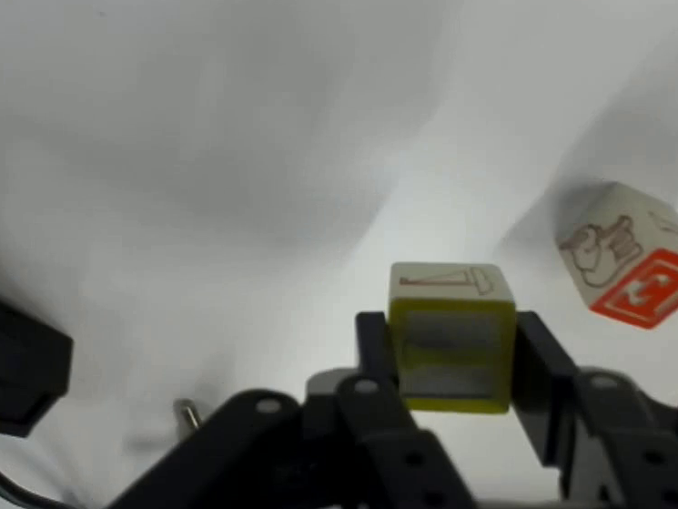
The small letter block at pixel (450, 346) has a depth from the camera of 16.0 centimetres.
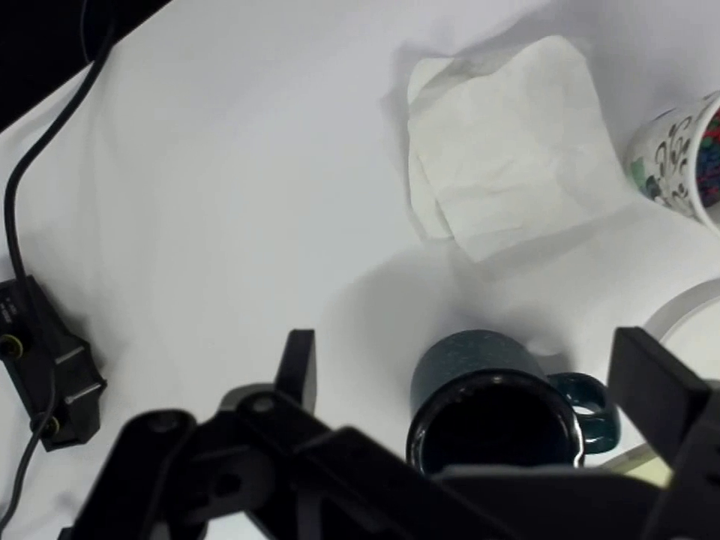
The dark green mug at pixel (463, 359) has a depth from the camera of 33.8 centimetres.
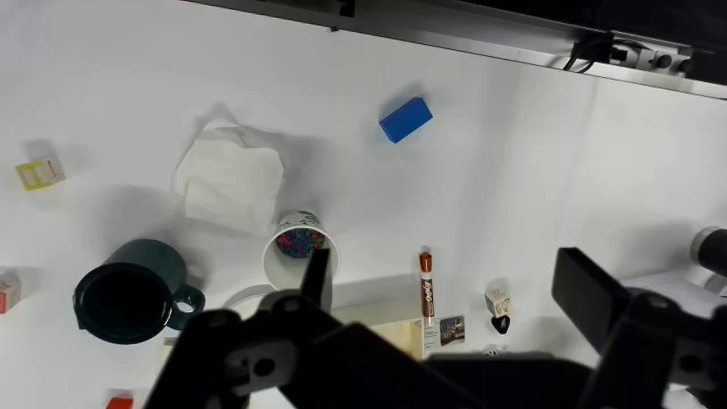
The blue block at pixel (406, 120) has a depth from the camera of 54.0 centimetres.
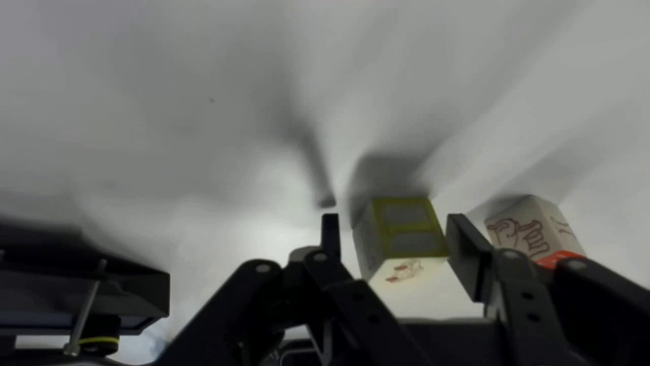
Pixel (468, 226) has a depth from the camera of 15.0 centimetres.
